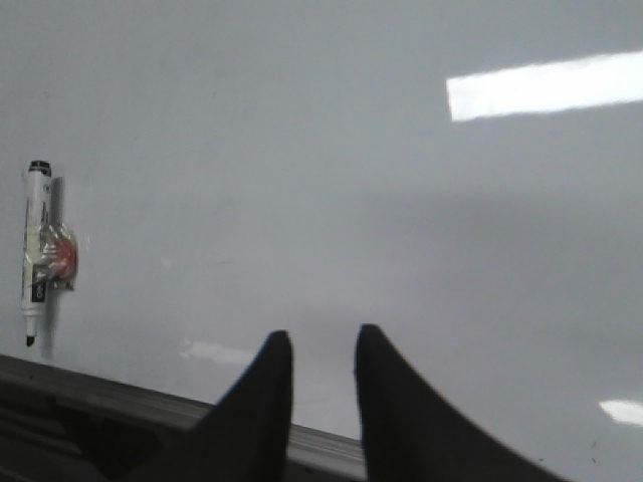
Sideways, where's the marker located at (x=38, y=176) compared to the fingertips? Roughly is fine. Reply in plain English.
=> Best guess: 0.22 m to the left.
Forward distance along the gripper's axis, fingertips to the marker? Roughly is fine. Reply in plain English.
=> 0.28 m in the pointing direction.
